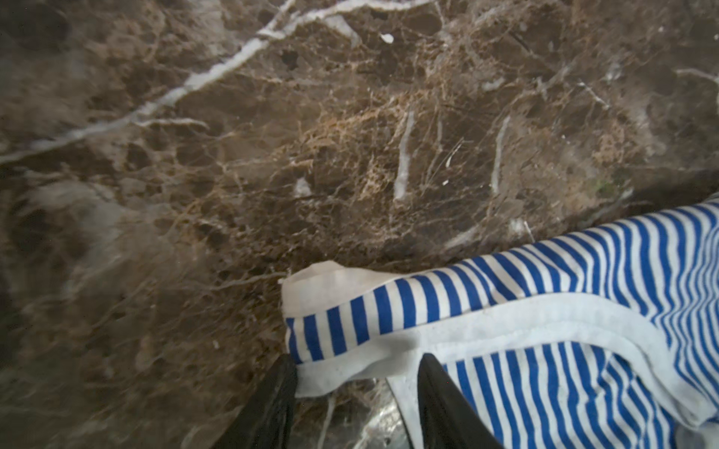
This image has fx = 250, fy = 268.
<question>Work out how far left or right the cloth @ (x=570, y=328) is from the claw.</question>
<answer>Right by 9.9 cm</answer>
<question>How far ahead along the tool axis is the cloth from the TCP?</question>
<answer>~2.1 cm</answer>
